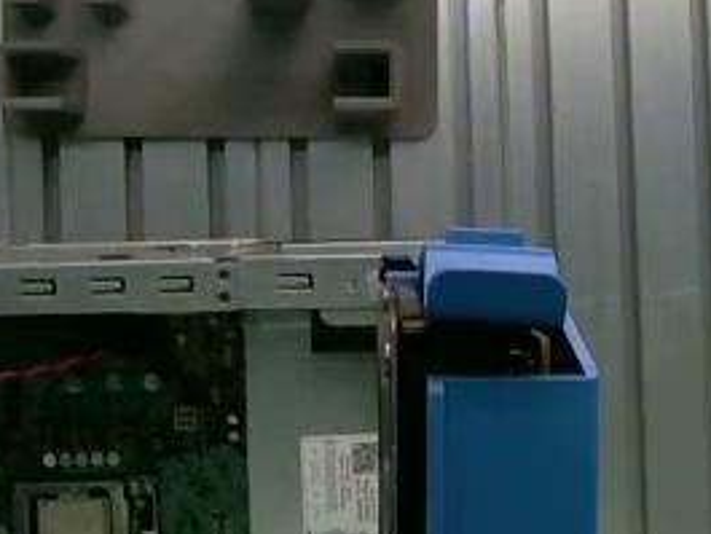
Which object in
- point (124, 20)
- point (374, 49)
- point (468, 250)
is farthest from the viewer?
point (124, 20)

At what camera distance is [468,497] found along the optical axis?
0.392ft

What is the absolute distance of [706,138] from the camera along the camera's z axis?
51.2cm

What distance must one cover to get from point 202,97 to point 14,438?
18.0 cm

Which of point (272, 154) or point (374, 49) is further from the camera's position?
point (272, 154)

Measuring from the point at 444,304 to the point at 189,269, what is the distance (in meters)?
0.229

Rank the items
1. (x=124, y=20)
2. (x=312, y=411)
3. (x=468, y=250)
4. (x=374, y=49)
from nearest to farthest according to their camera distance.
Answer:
(x=468, y=250) → (x=312, y=411) → (x=374, y=49) → (x=124, y=20)

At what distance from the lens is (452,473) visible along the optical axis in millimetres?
119

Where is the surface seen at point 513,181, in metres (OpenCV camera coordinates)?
(0.077, -0.042, 0.513)

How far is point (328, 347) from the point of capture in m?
0.357

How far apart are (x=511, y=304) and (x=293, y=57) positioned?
399 millimetres

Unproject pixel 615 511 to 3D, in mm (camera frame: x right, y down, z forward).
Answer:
(127, 118, 521)

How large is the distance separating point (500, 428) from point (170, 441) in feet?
1.315

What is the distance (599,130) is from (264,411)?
24.2cm

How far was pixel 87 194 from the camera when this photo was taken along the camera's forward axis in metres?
0.513

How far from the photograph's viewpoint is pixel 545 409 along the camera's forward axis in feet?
0.389

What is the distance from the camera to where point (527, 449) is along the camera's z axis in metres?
0.119

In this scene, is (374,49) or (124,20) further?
(124,20)

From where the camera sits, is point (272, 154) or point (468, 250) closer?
point (468, 250)

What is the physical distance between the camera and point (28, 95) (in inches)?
19.17

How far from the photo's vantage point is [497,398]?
0.389 feet

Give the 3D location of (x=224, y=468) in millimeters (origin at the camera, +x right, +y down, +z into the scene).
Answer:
(-60, 92, 503)
